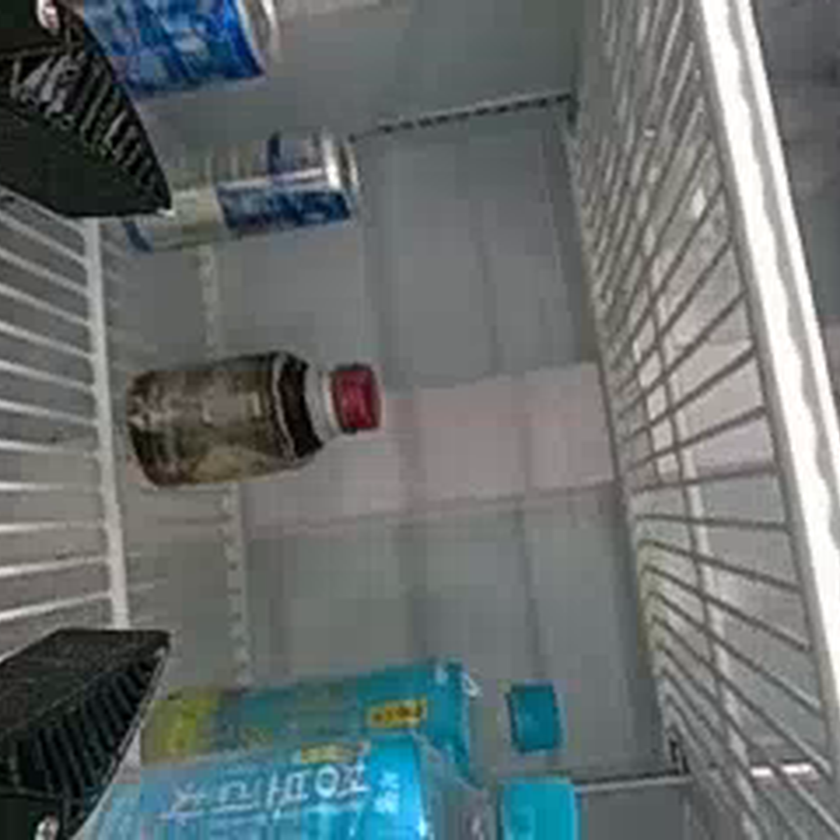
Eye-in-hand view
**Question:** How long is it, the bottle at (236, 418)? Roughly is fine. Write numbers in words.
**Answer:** Thirteen centimetres

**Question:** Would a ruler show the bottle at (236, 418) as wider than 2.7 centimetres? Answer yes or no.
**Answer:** Yes

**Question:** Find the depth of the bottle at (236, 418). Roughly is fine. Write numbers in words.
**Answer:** Thirty-nine centimetres

